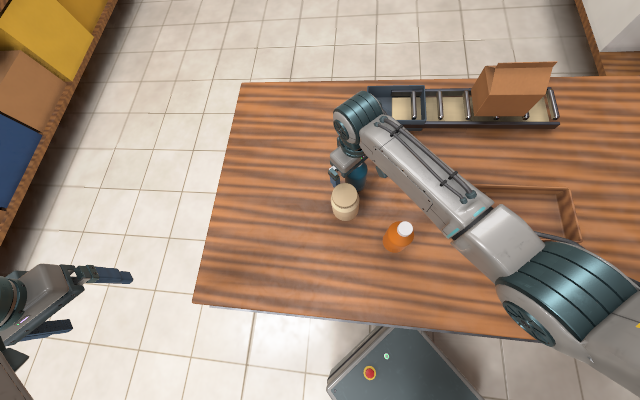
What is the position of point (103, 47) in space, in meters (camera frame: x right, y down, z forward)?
(-1.847, -1.301, 2.212)

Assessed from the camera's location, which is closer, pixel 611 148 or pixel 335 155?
pixel 335 155

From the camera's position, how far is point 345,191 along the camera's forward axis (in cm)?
58.7

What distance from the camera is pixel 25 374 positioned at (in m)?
1.399

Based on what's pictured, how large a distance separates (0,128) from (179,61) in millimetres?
1141

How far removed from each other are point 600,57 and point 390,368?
1779mm

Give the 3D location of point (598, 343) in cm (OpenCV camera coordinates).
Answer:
(24.8, 12.8, 23.1)

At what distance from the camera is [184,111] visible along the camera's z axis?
73.91 inches

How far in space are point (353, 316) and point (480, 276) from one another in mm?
307

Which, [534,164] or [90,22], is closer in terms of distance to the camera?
[534,164]

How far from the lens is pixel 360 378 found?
3.283 feet

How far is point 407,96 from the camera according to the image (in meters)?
0.773

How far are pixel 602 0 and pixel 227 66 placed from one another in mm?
2219

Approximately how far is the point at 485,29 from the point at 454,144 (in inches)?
67.08

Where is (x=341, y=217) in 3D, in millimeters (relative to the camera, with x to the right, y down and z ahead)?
(54, 44, 647)

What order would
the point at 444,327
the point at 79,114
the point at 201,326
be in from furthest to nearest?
the point at 79,114 > the point at 201,326 > the point at 444,327

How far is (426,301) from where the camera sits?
0.594 m

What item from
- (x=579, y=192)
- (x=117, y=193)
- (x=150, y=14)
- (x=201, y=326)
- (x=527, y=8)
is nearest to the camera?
(x=579, y=192)

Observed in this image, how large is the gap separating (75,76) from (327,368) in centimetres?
245.9

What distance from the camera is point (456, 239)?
1.148ft

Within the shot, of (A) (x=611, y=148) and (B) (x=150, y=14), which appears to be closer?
(A) (x=611, y=148)

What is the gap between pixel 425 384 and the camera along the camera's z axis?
971 mm

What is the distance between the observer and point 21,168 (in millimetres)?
1548
